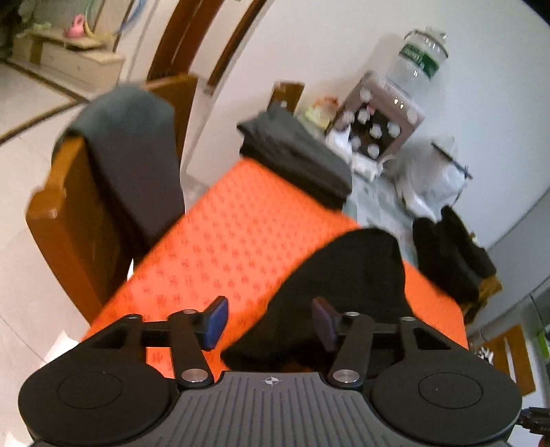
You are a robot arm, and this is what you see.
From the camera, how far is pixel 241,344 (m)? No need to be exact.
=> I'd say 0.26 m.
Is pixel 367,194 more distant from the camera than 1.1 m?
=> no
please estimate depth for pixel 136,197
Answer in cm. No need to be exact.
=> Maybe 29 cm.
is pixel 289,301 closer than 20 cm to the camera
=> no
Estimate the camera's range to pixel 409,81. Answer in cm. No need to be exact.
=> It's about 79 cm away.
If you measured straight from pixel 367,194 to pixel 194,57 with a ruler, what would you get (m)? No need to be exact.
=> It's about 3.23 m.
